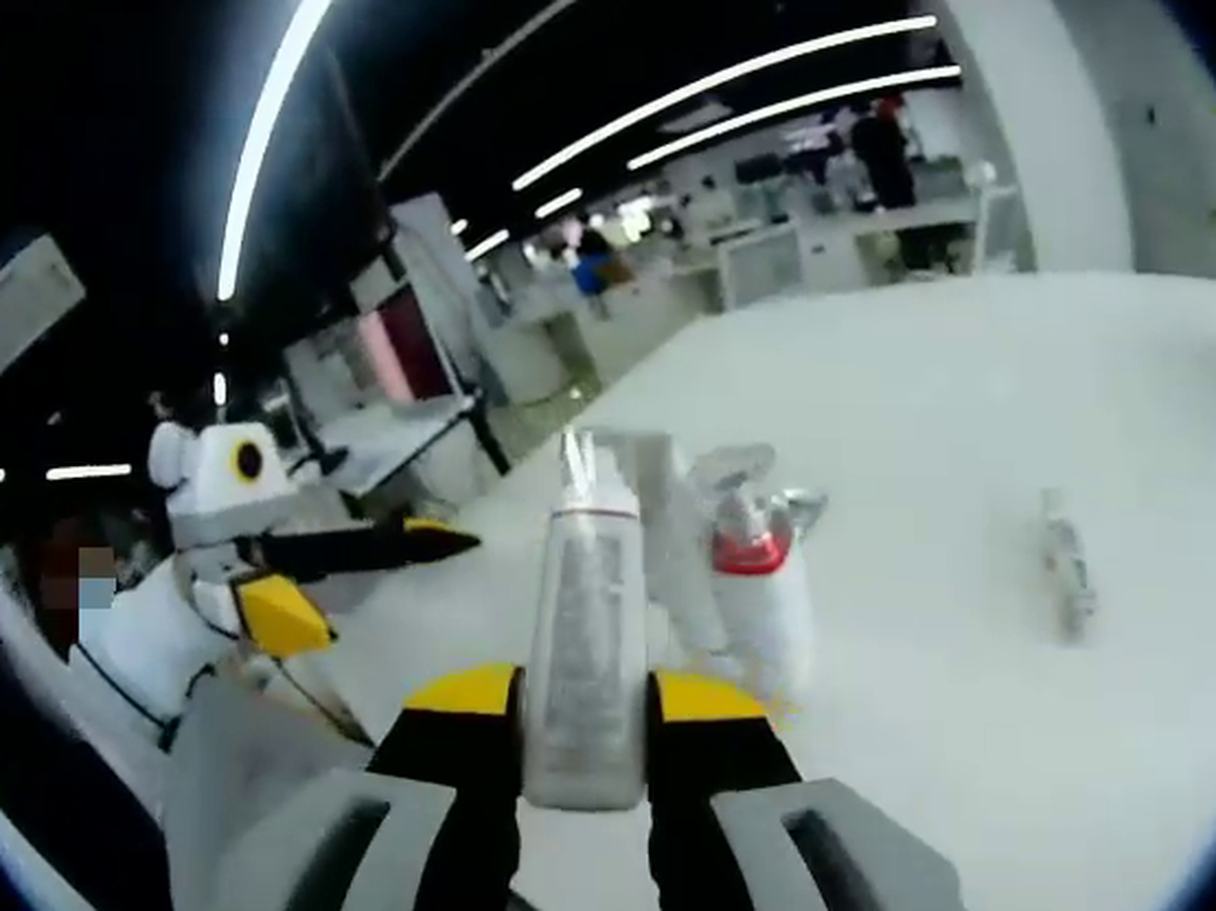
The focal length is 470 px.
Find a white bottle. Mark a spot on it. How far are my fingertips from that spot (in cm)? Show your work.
Where the fingertips would meet: at (627, 643), depth ≈ 12.8 cm
White bottle: at (588, 673), depth ≈ 9.5 cm
Ahead = object depth − fingertip depth = 9.5 − 12.8 = -3.3 cm
Right of the fingertips ≈ -1.1 cm
Down from the fingertips ≈ -0.7 cm
Distance = √(ahead² + right² + down²) = √((-3.3)² + (-1.1)² + (-0.7)²) = 3.5 cm
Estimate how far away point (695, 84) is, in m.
3.28
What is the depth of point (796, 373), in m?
0.66
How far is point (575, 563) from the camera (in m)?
0.12
